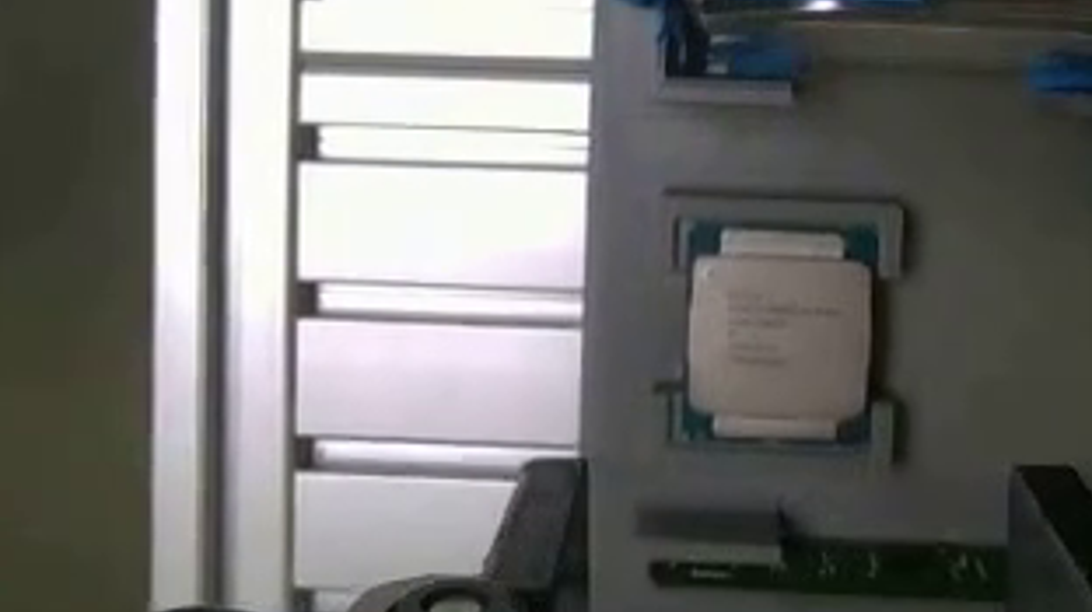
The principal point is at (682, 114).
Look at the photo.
Q1. where is the cpu relative to the camera? answer as x, y, z in mm, using x right, y up, z forward.
A1. (23, -49, 321)

